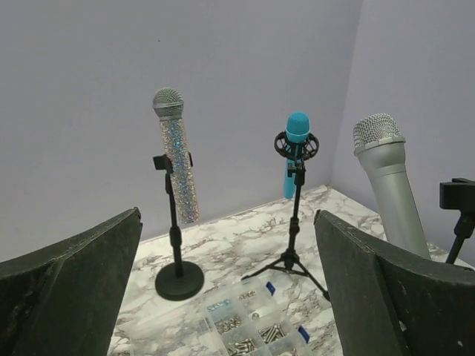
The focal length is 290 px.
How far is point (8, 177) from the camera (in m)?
0.573
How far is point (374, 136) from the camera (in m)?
0.287
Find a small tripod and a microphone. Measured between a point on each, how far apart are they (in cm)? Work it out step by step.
Small tripod: at (289, 257), depth ≈ 65.1 cm
Microphone: at (167, 100), depth ≈ 45.7 cm
Difference across the image ≈ 37.5 cm
Depth difference = 65.1 - 45.7 = 19.4 cm
Total distance = sqrt(difference across the image^2 + depth difference^2) = sqrt(37.5^2 + 19.4^2) = 42.2 cm
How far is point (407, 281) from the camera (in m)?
0.069
